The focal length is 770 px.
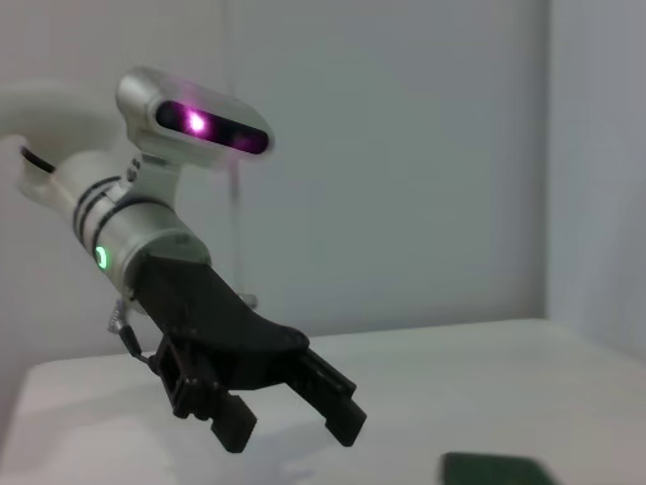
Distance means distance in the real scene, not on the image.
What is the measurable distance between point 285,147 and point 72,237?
0.239 m

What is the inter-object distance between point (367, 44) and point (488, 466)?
509mm

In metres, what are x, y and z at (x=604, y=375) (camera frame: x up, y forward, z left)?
(-0.129, 0.748, -0.272)

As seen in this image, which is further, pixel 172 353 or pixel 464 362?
pixel 464 362

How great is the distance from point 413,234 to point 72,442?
0.464m

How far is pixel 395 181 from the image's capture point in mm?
888

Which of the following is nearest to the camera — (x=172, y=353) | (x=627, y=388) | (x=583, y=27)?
(x=172, y=353)

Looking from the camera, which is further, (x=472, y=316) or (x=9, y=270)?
(x=472, y=316)

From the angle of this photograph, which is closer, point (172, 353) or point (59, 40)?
point (172, 353)

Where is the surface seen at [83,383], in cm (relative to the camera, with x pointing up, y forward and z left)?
(-12.8, 71.0, 21.7)

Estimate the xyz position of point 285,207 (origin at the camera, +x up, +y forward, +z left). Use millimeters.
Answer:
(38, 851, 41)

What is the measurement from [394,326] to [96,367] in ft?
1.148

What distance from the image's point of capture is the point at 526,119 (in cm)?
92.4

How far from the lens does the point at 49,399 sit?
67.1 centimetres

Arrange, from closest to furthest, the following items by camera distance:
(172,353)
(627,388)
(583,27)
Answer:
(172,353) < (627,388) < (583,27)

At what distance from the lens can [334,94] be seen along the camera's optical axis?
2.767ft

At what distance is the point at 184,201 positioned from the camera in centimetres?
81.5

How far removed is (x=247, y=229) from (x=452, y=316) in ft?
0.929

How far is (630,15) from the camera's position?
0.761 metres

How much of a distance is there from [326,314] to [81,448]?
0.370 m

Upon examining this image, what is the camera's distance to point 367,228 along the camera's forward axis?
889 mm

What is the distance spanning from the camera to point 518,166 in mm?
934

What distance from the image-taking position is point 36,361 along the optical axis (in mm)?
805
